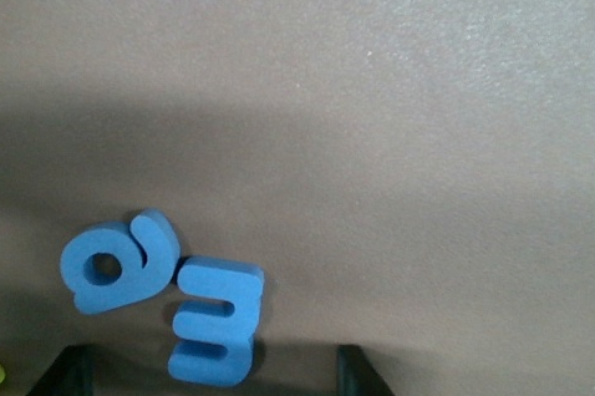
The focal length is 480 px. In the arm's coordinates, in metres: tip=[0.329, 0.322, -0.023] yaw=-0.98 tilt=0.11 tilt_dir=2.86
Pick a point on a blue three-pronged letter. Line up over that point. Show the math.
Blue three-pronged letter: at (212, 323)
Spot straight below the gripper: (214, 356)
Error right in the image ≈ 0.003 m
Error up in the image ≈ 0.024 m
Image right, in the arm's axes = (cos(yaw), sin(yaw)) = (cos(-0.98), sin(-0.98)) = (0.557, -0.830)
Image up, in the arm's axes = (-sin(yaw), cos(yaw)) = (0.830, 0.557)
Move = error right * image right + error up * image up = 0.003 * (0.557, -0.830) + 0.024 * (0.830, 0.557) = (0.022, 0.011) m
New position = tip + move = (0.329, 0.322) + (0.022, 0.011) = (0.351, 0.333) m
Length of the move = sqrt(0.022^2 + 0.011^2) = 0.025 m
Lined up already (within 0.02 m)? 0.025 >= 0.02, so no
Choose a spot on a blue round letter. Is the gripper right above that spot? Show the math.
Blue round letter: at (120, 259)
Spot straight below the gripper: (214, 356)
Error right in the image ≈ -0.022 m
Error up in the image ≈ 0.042 m
Image right, in the arm's axes = (cos(yaw), sin(yaw)) = (cos(-0.98), sin(-0.98)) = (0.557, -0.830)
Image up, in the arm's axes = (-sin(yaw), cos(yaw)) = (0.830, 0.557)
Move = error right * image right + error up * image up = -0.022 * (0.557, -0.830) + 0.042 * (0.830, 0.557) = (0.023, 0.042) m
New position = tip + move = (0.329, 0.322) + (0.023, 0.042) = (0.352, 0.364) m
Length of the move = sqrt(0.023^2 + 0.042^2) = 0.048 m
Lined up (within 0.02 m)? 0.048 >= 0.02, so no
